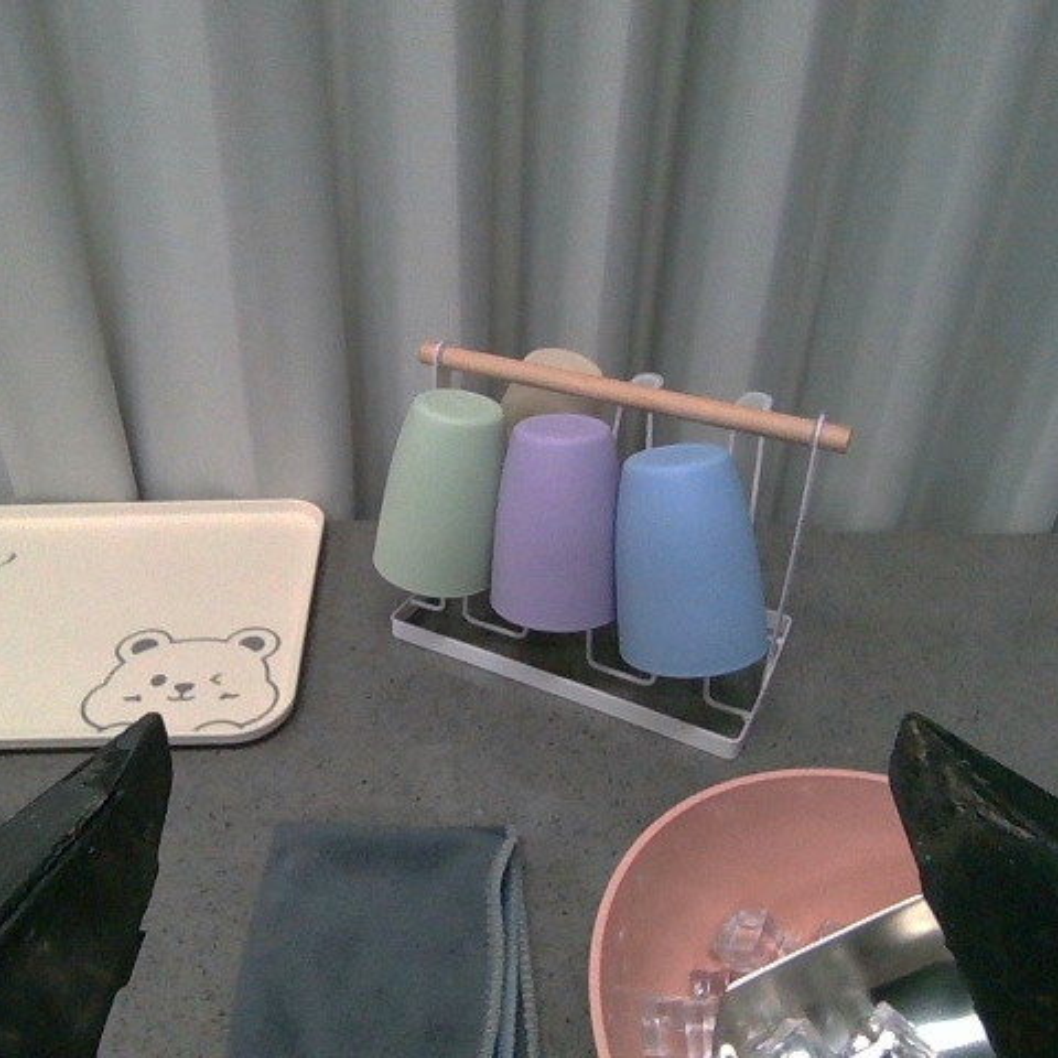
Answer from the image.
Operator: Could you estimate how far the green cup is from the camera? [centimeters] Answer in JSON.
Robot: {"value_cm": 50.5}
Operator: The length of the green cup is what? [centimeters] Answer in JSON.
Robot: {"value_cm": 12.0}
